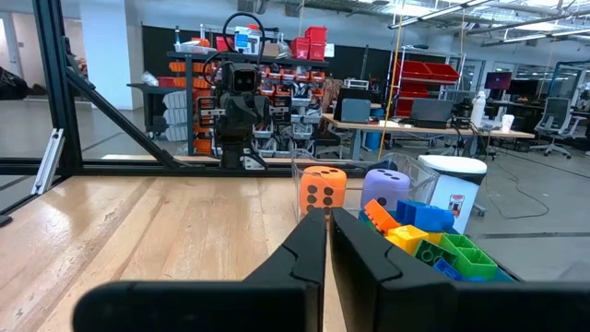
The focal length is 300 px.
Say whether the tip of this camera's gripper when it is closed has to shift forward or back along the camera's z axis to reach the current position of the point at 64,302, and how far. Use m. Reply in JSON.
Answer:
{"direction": "forward", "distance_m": 0.212}

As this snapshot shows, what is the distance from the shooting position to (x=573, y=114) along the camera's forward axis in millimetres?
4815

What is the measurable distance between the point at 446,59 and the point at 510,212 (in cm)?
316.7

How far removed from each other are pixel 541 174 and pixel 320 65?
12.350ft

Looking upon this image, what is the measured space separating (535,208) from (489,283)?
373.7 cm

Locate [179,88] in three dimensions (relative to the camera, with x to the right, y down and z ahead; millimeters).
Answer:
(-1063, -726, 2706)

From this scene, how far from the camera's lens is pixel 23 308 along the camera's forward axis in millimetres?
310

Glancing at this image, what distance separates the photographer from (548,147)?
511.5 cm

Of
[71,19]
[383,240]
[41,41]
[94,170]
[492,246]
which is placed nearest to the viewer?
[383,240]

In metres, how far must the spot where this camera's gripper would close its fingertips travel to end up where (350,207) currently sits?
0.534

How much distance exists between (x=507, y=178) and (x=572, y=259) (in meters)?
2.004

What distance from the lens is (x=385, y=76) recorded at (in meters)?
4.937

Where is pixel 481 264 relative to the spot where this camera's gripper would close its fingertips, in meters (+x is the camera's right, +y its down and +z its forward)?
(0.189, 0.084, 0.210)

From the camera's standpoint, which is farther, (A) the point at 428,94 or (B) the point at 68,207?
(A) the point at 428,94

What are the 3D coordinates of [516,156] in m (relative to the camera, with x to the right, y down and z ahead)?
(3.701, -0.213, 4.980)

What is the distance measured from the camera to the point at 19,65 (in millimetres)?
4242

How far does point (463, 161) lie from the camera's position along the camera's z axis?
2.152 m

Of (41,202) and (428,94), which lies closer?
(41,202)

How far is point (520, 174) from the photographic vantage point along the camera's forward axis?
13.164 feet

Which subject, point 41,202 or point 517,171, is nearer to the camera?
point 41,202

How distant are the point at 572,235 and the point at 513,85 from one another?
11.598 ft

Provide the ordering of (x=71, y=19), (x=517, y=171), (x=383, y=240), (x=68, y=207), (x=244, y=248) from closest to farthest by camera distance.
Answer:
(x=383, y=240) → (x=244, y=248) → (x=68, y=207) → (x=517, y=171) → (x=71, y=19)

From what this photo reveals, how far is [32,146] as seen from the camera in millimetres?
2959

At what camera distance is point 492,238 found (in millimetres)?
2289

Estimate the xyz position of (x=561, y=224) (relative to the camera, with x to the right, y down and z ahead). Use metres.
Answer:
(2.346, 0.491, 2.619)

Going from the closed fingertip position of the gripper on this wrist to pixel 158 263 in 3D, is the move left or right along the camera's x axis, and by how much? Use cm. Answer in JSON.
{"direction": "left", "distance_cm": 19.5}

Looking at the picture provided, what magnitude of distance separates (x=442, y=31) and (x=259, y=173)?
212.07 inches
